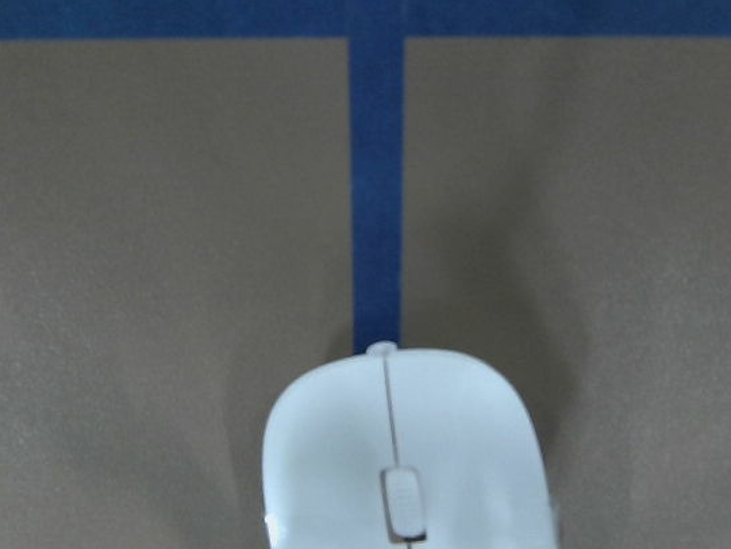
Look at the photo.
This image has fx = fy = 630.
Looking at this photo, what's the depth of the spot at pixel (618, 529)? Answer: 14.7 cm, roughly.
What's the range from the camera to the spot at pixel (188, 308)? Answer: I'd estimate 13.1 cm.
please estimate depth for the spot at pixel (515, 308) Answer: The spot at pixel (515, 308) sits about 12.9 cm away.
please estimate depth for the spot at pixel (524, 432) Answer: It's roughly 11.9 cm from the lens.
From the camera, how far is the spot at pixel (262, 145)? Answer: It's 11.9 cm away.
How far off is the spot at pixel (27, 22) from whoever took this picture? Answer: It's roughly 11.3 cm from the lens.
